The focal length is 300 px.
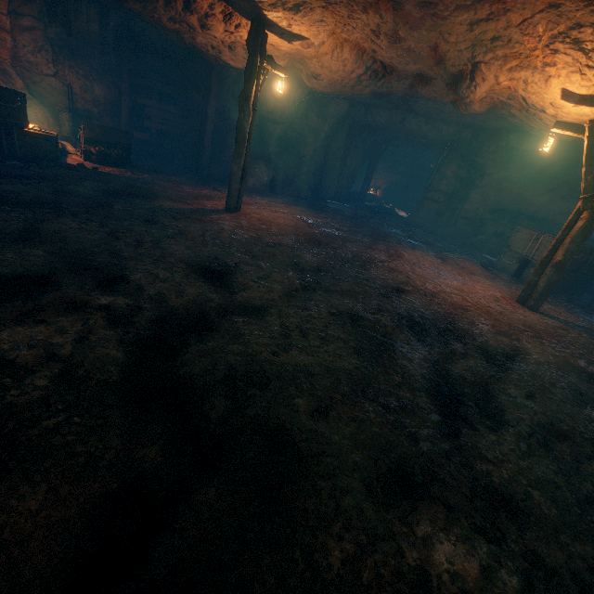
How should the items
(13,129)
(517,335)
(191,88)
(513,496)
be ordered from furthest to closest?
(191,88) → (13,129) → (517,335) → (513,496)

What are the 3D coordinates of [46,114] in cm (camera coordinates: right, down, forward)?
(-980, -715, 1164)

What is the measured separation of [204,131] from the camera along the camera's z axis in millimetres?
12961

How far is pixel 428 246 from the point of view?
41.4ft

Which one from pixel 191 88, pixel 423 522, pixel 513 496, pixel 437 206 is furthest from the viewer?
pixel 437 206

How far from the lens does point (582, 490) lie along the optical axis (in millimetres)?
2805

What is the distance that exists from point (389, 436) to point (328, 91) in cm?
1266

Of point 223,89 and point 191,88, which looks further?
point 223,89

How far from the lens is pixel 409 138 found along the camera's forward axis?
1797 cm

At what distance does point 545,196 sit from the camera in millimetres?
13547

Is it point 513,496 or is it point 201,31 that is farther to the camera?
point 201,31

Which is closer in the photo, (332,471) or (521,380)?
(332,471)

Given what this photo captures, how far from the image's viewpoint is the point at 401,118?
1526cm

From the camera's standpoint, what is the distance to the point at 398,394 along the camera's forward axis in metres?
3.40

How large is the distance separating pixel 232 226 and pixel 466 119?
39.6ft

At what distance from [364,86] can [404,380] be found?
10963 millimetres

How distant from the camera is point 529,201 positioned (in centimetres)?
1423

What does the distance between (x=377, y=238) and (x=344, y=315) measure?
708 centimetres

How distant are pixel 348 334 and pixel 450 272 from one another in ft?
21.1

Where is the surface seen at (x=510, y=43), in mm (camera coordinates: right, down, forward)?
(4533, -5379, 6293)

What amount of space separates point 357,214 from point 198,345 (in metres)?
13.9

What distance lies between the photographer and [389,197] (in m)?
25.7

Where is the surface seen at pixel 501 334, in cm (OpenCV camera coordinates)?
(399, 73, 580)
